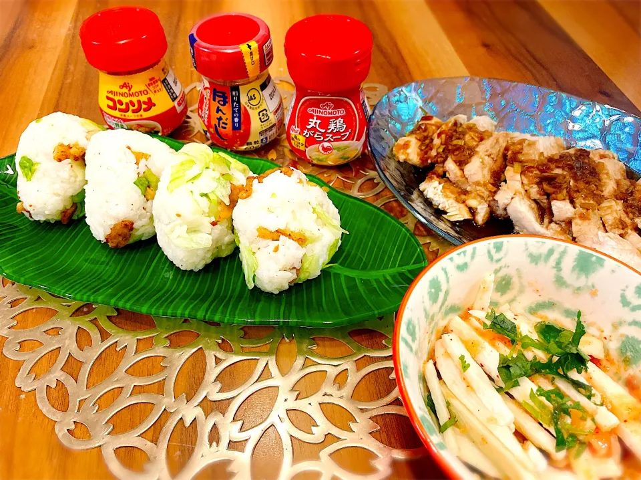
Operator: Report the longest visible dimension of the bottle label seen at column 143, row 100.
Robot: Approximately 5.4 centimeters.
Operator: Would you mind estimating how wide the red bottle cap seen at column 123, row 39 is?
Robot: Close to 5.0 centimeters.
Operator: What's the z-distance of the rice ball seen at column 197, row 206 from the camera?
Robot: It's 31.0 centimeters away.
